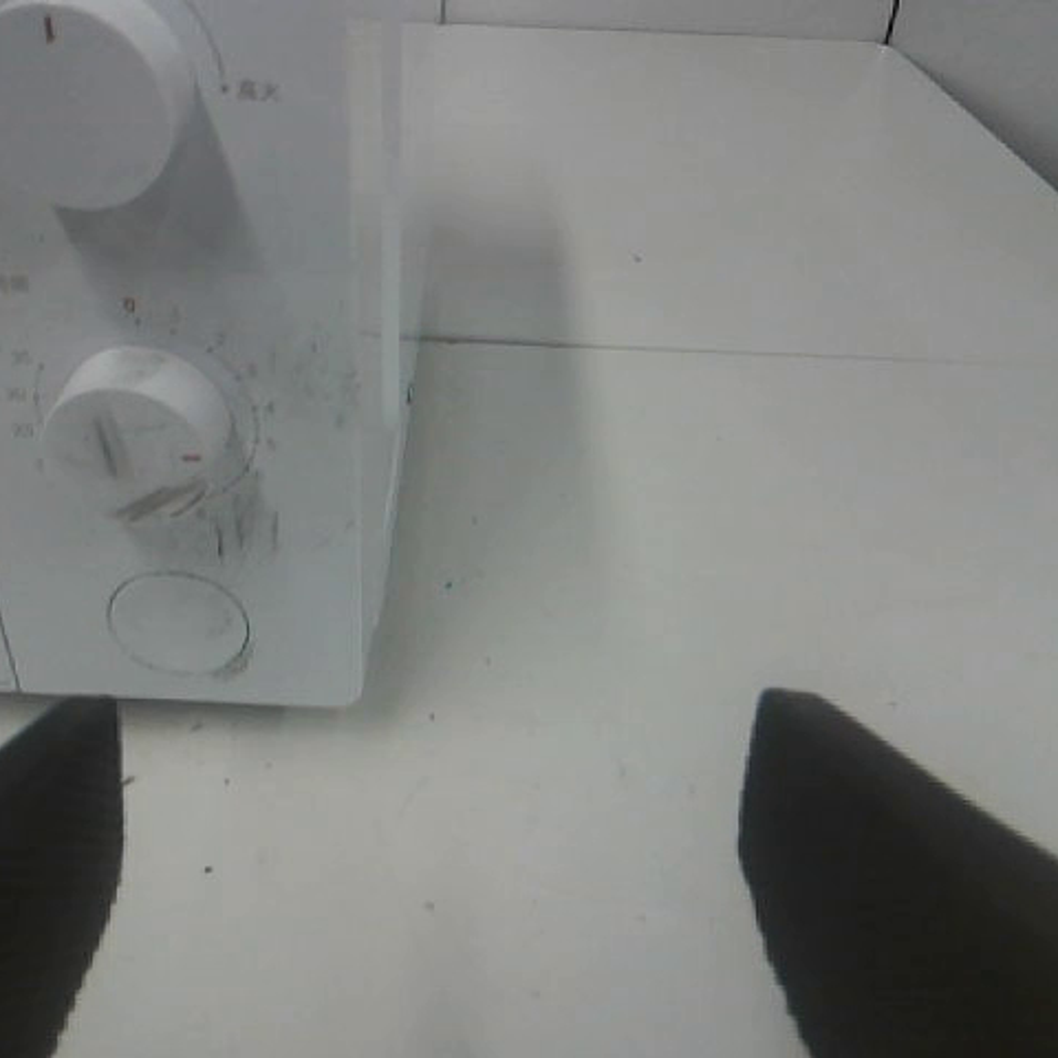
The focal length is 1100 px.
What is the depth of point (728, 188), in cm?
69.2
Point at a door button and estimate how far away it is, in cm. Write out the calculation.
Location: (181, 624)
Opposite edges: (108, 609), (247, 637)
Span in the image = sqrt((247 - 108)**2 + (637 - 609)**2) = 142 px
Physical span ~ 3.5 cm
Distance from the camera = focal length * physical span / span in the image = 1100 * 3.5 / 142 = 27.1 cm
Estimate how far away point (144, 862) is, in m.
0.273
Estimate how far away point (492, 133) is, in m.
0.770
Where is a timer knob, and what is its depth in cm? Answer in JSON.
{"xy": [137, 437], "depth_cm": 23.1}
